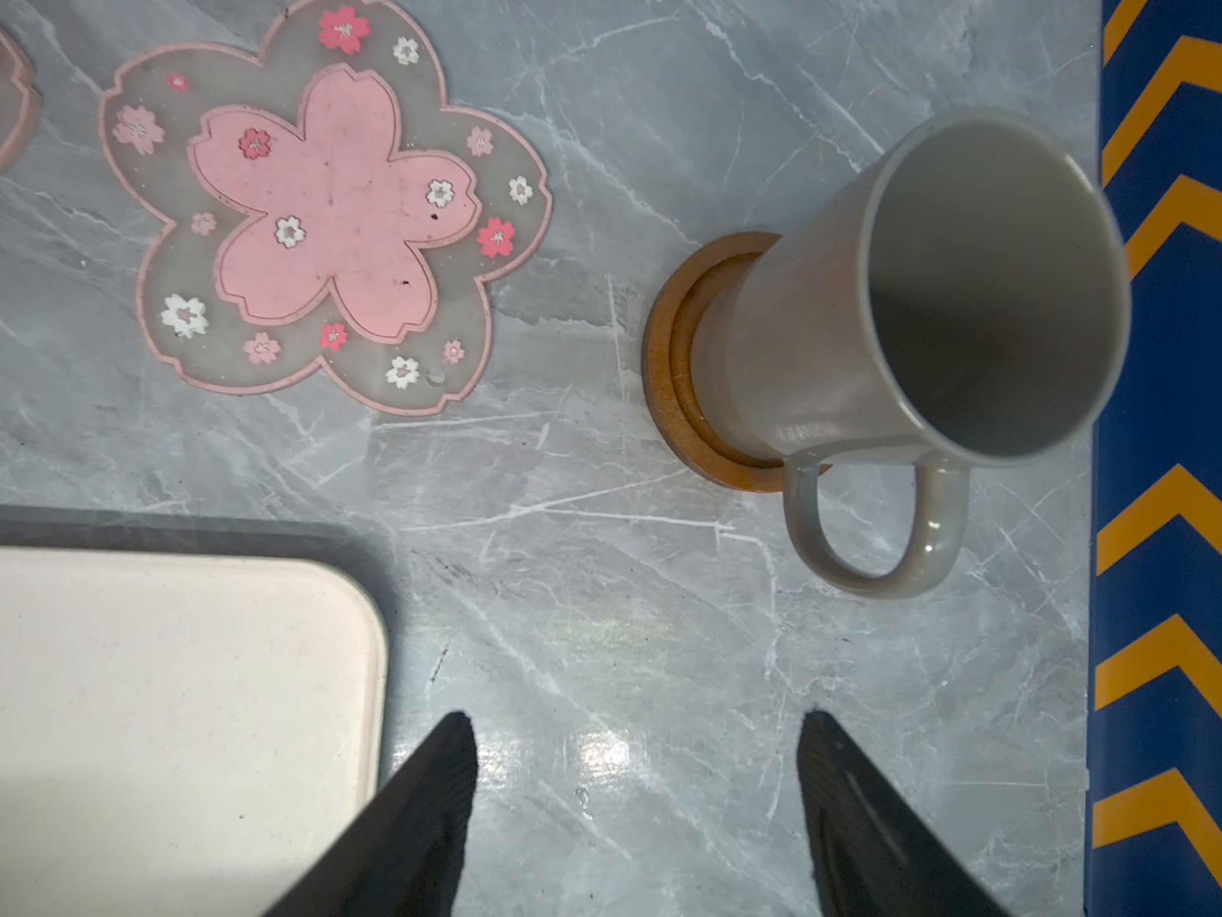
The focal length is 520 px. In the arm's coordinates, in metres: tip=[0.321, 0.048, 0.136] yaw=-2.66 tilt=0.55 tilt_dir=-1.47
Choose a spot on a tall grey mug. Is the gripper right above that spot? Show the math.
Tall grey mug: at (952, 318)
Spot straight below the gripper: (565, 584)
Gap right in the image ~ 0.127 m
Gap up in the image ~ 0.094 m
Image right, in the arm's axes = (cos(yaw), sin(yaw)) = (cos(-2.66), sin(-2.66)) = (-0.886, -0.463)
Image up, in the arm's axes = (-sin(yaw), cos(yaw)) = (0.463, -0.886)
Move = gap right * image right + gap up * image up = 0.127 * (-0.886, -0.463) + 0.094 * (0.463, -0.886) = (-0.069, -0.142) m
Goal = tip + move = (0.321, 0.048) + (-0.069, -0.142) = (0.252, -0.094) m
Distance to move = sqrt((-0.069)**2 + (-0.142)**2) = 0.158 m
Lined up (within 0.02 m)? 0.158 >= 0.02, so no
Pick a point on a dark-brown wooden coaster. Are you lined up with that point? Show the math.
Dark-brown wooden coaster: at (666, 373)
Spot straight below the gripper: (565, 584)
Gap right in the image ~ 0.042 m
Gap up in the image ~ 0.083 m
Image right, in the arm's axes = (cos(yaw), sin(yaw)) = (cos(-2.66), sin(-2.66)) = (-0.886, -0.463)
Image up, in the arm's axes = (-sin(yaw), cos(yaw)) = (0.463, -0.886)
Move = gap right * image right + gap up * image up = 0.042 * (-0.886, -0.463) + 0.083 * (0.463, -0.886) = (0.001, -0.093) m
Goal = tip + move = (0.321, 0.048) + (0.001, -0.093) = (0.322, -0.045) m
Distance to move = sqrt(0.001**2 + (-0.093)**2) = 0.093 m
Lined up (within 0.02 m)? 0.093 >= 0.02, so no
